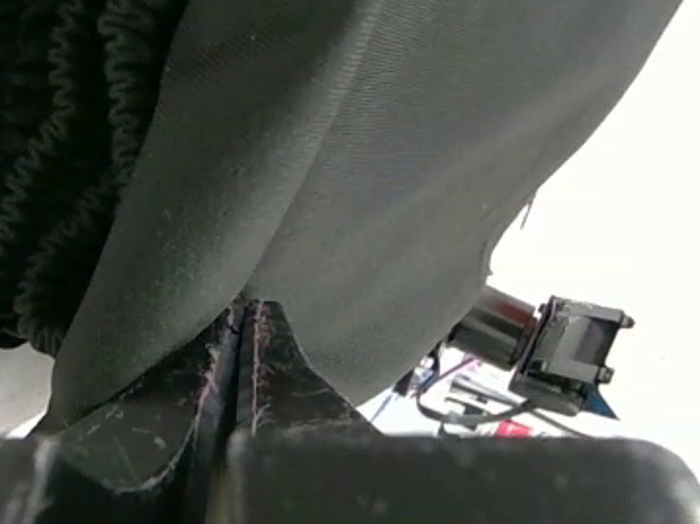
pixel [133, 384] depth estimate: 10 cm
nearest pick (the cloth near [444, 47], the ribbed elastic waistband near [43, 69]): The ribbed elastic waistband
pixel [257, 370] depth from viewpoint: 10 cm
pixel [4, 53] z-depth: 10 cm
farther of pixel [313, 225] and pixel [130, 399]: Pixel [313, 225]
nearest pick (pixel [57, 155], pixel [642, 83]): Pixel [57, 155]
